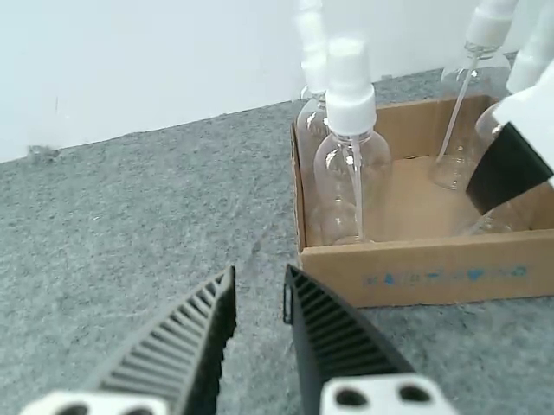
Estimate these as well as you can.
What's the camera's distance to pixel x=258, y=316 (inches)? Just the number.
10.3
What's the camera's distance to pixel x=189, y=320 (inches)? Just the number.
3.9
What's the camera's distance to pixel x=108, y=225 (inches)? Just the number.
13.8
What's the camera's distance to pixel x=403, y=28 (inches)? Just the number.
17.6
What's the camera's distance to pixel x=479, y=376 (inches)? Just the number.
8.4
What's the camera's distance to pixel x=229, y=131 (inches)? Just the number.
17.0
